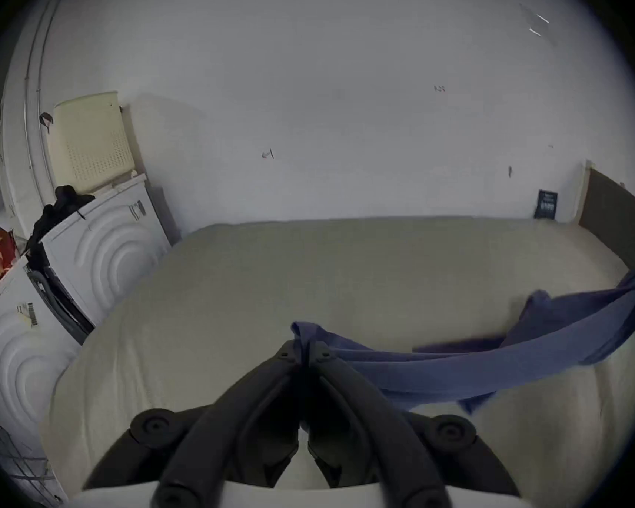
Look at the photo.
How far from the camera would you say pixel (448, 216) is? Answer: around 27.1 inches
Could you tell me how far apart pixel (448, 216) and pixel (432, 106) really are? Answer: around 15.8 inches
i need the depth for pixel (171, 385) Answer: around 10.7 inches
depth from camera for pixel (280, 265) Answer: around 22.0 inches
